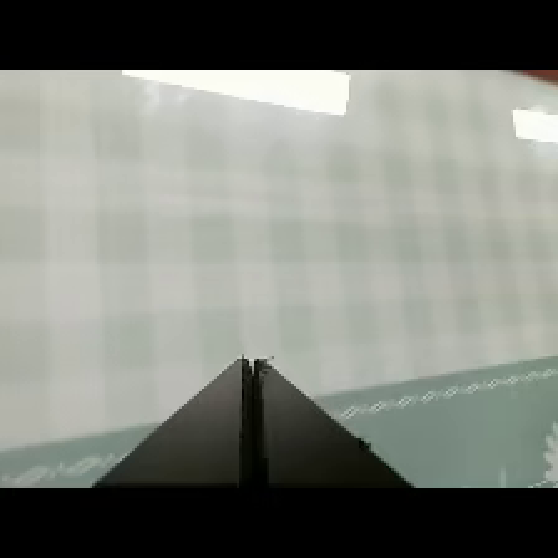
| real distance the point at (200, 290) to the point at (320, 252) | 0.13 m |
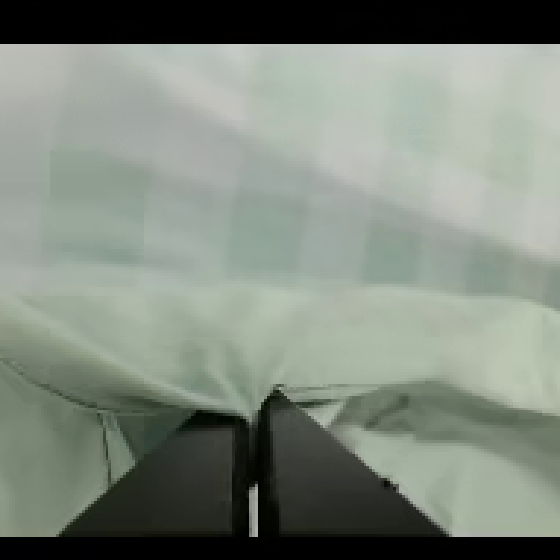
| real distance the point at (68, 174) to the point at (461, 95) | 0.21 m |
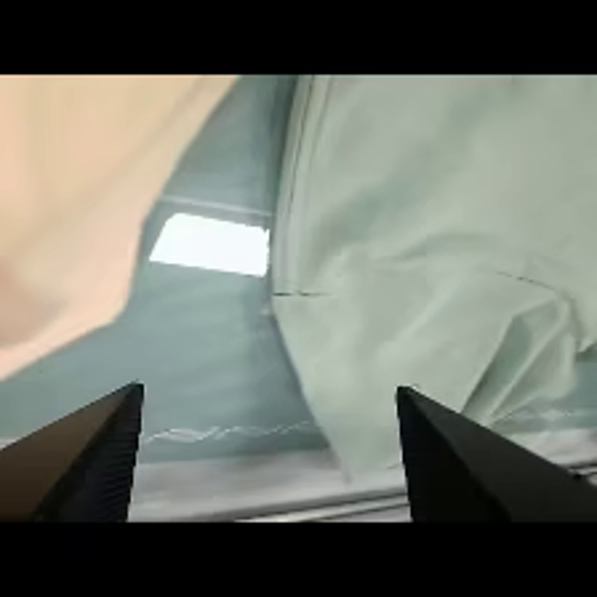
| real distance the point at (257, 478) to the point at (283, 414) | 0.05 m |
